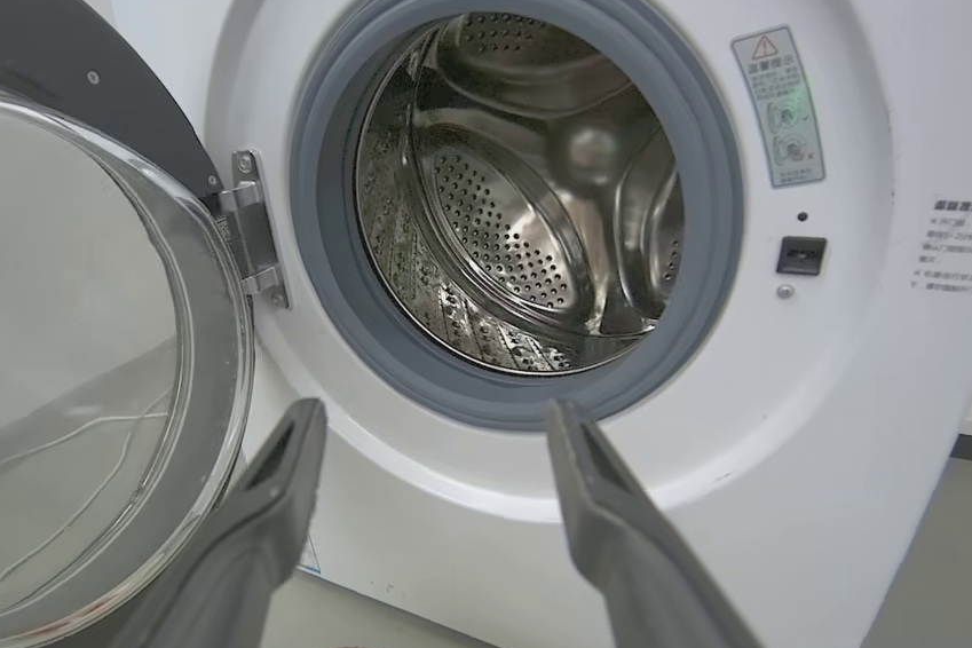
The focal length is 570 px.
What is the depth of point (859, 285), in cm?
30.9
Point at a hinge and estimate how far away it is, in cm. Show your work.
Pixel: (244, 224)
Endpoints: (232, 161), (259, 295)
Size in the image = √((259 − 232)² + (295 − 161)²) = 137 px
Real size ≈ 11.4 cm
Distance from the camera = focal length × real size ÷ size in the image = 570 × 11.4 ÷ 137 = 47.4 cm
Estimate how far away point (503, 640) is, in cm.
61.1
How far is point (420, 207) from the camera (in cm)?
82.9
